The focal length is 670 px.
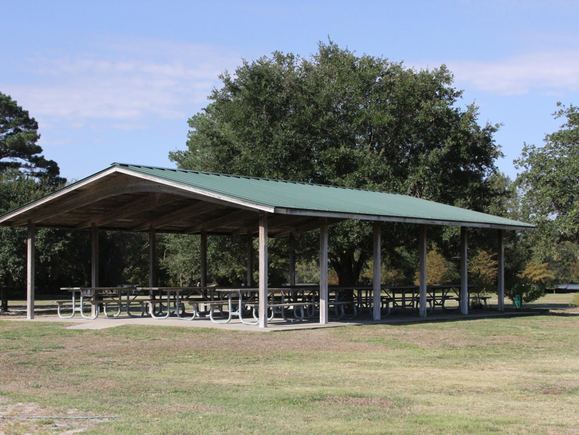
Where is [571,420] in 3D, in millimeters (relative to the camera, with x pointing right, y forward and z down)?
(2237, 5321, 1609)

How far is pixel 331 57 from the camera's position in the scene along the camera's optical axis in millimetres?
27775

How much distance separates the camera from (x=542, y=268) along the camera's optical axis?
3545 centimetres

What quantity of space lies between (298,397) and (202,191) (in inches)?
275

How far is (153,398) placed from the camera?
20.3ft

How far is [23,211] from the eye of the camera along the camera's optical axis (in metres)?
16.0

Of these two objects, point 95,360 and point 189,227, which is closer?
point 95,360

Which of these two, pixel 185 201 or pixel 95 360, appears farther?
pixel 185 201

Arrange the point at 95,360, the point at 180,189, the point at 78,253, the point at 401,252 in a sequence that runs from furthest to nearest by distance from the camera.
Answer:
the point at 401,252, the point at 78,253, the point at 180,189, the point at 95,360

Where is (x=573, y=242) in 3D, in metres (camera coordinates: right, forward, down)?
(10.35, 24.46, 0.92)

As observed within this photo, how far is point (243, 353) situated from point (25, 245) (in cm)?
1514

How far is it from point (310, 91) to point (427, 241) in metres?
6.82

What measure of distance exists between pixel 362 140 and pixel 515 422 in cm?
1954

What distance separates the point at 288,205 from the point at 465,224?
5569 mm

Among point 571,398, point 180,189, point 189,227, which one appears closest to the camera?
point 571,398

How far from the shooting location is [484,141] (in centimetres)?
2396

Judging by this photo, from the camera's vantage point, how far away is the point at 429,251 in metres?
34.4

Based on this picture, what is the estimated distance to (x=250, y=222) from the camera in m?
19.3

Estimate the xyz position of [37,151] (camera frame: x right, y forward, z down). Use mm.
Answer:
(-15066, 39952, -3965)

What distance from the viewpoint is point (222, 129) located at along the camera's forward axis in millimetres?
25815

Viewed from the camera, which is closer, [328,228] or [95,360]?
[95,360]

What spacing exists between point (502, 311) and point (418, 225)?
3877 mm

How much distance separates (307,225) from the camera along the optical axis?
18.8 m
